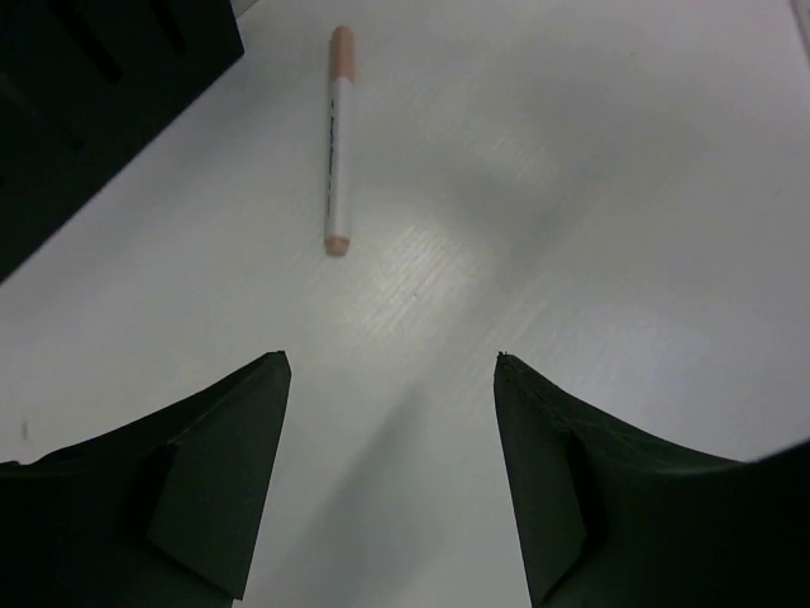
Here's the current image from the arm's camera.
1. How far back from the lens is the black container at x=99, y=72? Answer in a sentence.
The distance from the camera to the black container at x=99, y=72 comes out to 7.5in.
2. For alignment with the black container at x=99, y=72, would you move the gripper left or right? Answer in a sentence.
Horizontally, the black container at x=99, y=72 is offset from the gripper to the left.
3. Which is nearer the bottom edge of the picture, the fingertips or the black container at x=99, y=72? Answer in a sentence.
The fingertips are nearer the bottom of the picture than the black container at x=99, y=72.
